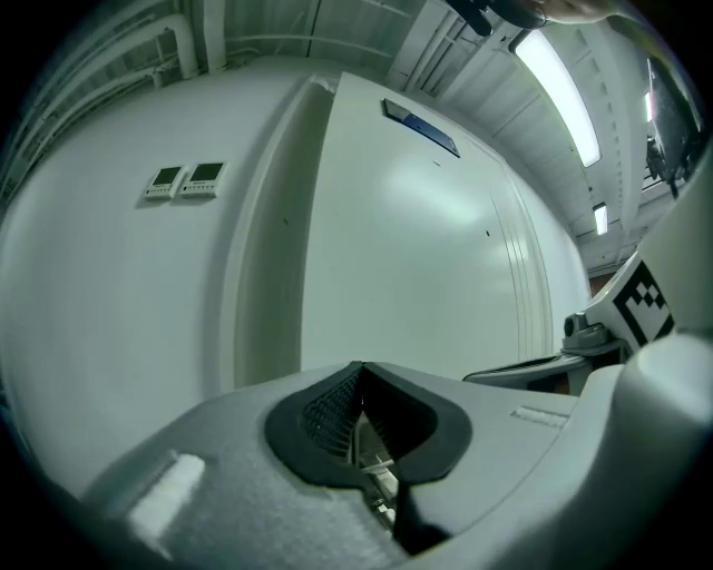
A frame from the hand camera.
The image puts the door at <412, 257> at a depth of 231 mm.
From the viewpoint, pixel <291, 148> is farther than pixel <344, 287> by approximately 86 mm.
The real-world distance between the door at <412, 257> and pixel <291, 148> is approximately 320 mm.
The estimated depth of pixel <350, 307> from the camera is 187 mm.
